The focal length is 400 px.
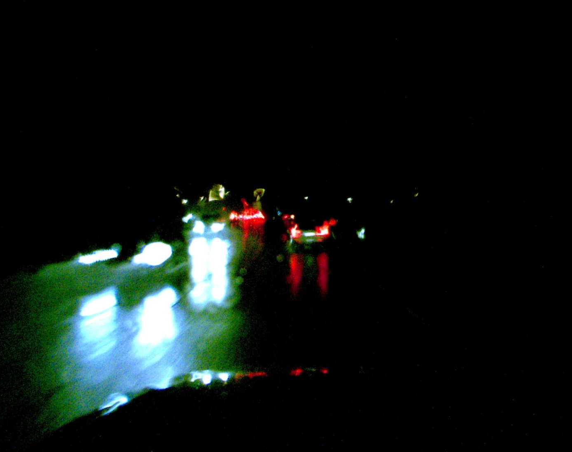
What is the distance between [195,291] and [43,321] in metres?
2.86

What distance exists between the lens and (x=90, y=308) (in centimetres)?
726

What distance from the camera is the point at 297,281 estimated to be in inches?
712

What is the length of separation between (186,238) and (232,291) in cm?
467

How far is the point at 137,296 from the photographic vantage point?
11.1 meters

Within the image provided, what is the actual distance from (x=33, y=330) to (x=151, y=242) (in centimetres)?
547

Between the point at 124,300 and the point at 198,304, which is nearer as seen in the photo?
the point at 198,304

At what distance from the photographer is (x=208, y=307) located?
6.97 metres

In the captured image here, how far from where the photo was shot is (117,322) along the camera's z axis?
20.6ft

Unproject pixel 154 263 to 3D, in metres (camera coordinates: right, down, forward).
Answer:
(-3.61, 1.00, 11.25)

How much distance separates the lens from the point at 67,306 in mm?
7528

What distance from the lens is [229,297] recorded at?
309 inches

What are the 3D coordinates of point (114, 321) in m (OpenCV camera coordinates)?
(-2.63, 1.44, 6.39)

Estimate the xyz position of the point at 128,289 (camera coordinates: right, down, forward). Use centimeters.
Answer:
(-432, 171, 1129)

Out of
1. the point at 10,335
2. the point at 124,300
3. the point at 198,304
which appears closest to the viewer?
the point at 10,335

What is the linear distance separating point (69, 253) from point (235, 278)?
33.0 feet

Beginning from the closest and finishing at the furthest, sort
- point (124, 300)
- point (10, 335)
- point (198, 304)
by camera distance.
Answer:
point (10, 335) → point (198, 304) → point (124, 300)

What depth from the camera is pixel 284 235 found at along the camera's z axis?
18.1 meters

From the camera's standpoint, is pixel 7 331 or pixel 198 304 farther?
pixel 198 304

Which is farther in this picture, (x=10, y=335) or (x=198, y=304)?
(x=198, y=304)

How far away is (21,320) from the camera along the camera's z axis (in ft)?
21.9

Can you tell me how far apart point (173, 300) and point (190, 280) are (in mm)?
2352

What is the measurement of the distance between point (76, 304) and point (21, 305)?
128cm
